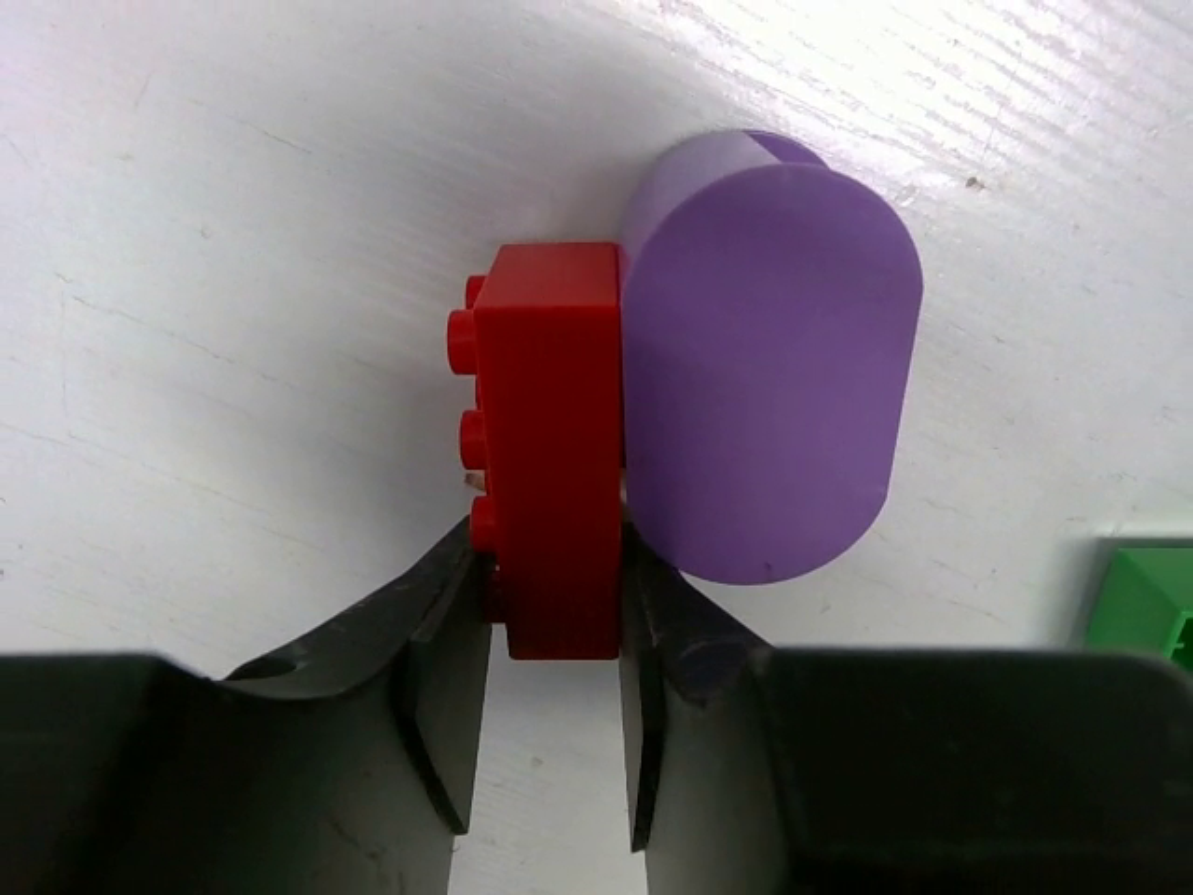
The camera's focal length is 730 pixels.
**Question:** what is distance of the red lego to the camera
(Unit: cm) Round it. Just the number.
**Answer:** 10

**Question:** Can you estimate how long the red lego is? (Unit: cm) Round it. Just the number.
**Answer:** 7

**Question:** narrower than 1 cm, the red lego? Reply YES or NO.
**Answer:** NO

